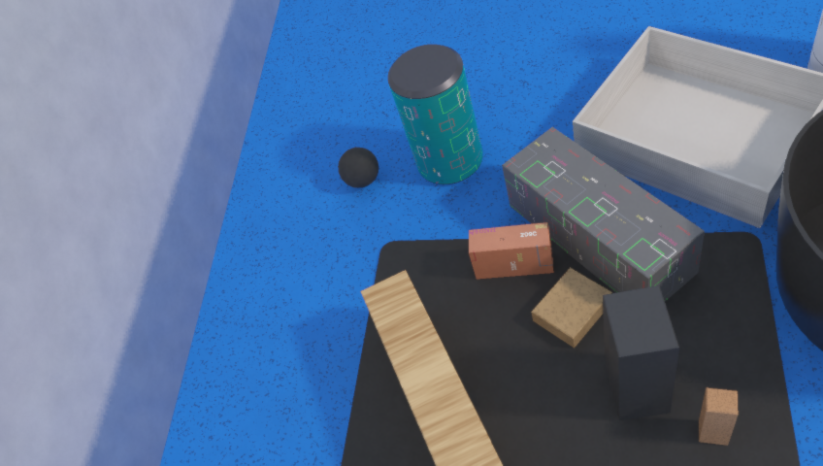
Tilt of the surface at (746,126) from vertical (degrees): 90
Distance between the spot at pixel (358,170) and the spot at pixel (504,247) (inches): 7.0
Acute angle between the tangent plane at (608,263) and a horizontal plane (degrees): 90
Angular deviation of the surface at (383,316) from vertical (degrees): 90
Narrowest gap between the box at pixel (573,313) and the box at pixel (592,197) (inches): 0.3
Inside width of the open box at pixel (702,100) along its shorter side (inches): 5.2
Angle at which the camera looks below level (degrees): 52
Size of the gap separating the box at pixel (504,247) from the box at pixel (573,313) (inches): 0.6
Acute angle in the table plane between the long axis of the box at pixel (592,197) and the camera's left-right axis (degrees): 53
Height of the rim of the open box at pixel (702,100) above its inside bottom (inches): 1.7
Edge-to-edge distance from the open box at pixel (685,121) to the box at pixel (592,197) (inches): 0.9
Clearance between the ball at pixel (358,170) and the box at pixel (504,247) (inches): 5.3
